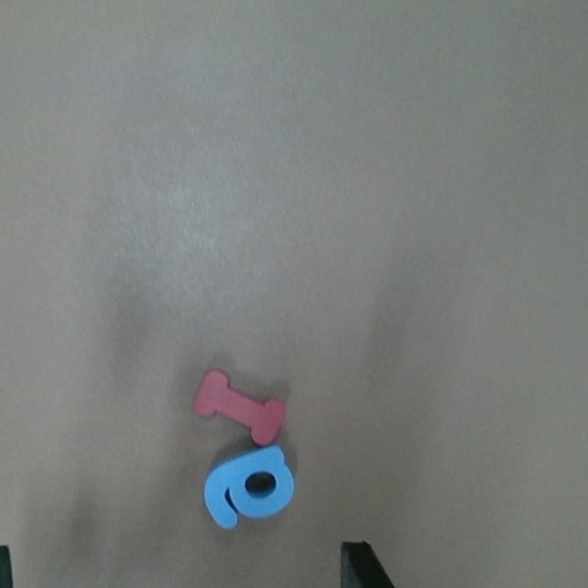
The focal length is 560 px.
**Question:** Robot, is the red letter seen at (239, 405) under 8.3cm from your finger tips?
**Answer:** yes

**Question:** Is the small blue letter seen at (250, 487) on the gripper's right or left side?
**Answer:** right

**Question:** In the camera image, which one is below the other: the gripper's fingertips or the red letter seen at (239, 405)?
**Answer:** the gripper's fingertips

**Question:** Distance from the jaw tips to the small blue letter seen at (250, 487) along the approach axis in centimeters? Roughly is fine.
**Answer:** ~5cm

